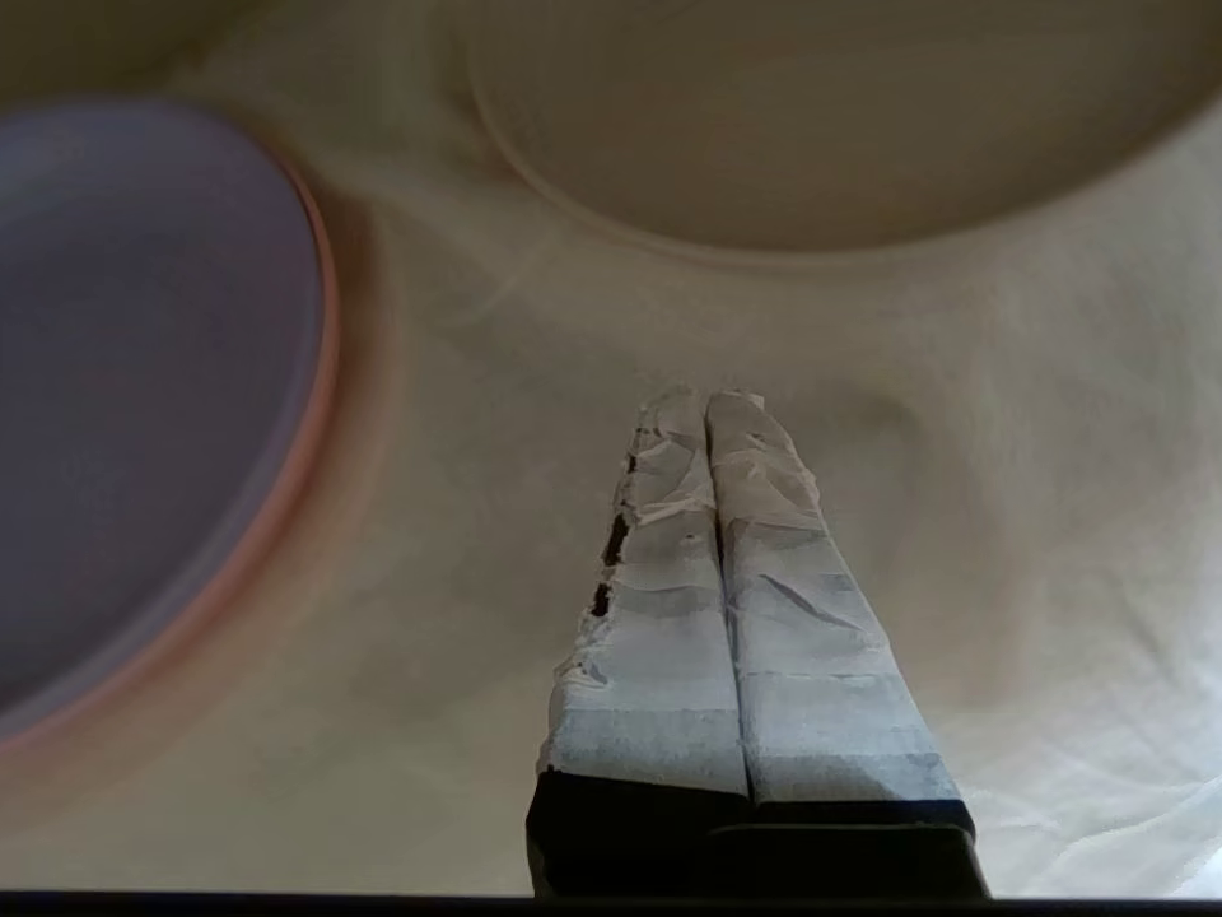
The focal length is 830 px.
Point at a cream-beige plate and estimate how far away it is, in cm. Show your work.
Location: (838, 116)
Opposite edges: (489, 126), (1178, 126)
Size in the image = 1178 − 489 = 689 px
Real size ≈ 18.1 cm
Depth = focal length × real size / size in the image = 830 × 18.1 / 689 = 21.8 cm
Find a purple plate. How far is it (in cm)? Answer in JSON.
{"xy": [63, 419], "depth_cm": 24.5}
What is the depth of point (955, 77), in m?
0.22
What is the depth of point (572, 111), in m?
0.24
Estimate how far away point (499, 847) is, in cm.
21.4
